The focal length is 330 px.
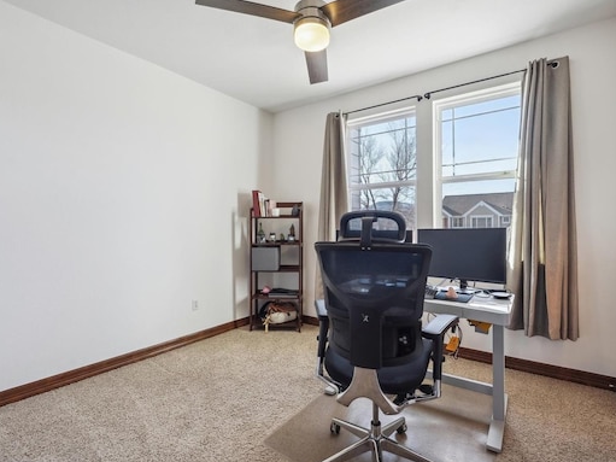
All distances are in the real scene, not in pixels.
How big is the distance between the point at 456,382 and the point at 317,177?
2.68 metres

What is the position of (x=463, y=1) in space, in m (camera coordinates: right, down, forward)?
(1.06, -1.56, 2.19)

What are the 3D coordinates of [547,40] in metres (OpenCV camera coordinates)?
(1.94, -1.54, 2.56)

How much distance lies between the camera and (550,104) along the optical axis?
2.50m

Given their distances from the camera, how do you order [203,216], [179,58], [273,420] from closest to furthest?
[273,420] → [179,58] → [203,216]

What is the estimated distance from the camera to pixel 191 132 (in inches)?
140

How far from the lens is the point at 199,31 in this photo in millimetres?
2623

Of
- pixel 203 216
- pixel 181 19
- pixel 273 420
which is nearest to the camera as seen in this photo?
pixel 273 420

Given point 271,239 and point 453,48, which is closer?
point 453,48

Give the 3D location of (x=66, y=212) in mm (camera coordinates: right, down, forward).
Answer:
(-1876, -142, 2644)

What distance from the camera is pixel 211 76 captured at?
343cm

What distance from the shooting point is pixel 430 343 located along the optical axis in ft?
5.28

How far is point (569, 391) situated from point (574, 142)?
1.86 metres

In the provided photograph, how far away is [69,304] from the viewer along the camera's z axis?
265 cm

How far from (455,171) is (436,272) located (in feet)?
3.95

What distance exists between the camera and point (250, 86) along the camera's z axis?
12.0 ft

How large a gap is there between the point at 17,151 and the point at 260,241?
235 cm

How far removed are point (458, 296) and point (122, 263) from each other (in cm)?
278

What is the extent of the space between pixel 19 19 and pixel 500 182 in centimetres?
396

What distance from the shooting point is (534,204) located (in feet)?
8.21

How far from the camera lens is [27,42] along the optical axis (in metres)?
2.44

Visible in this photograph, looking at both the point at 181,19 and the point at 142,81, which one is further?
the point at 142,81

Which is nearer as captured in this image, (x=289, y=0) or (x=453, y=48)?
(x=289, y=0)
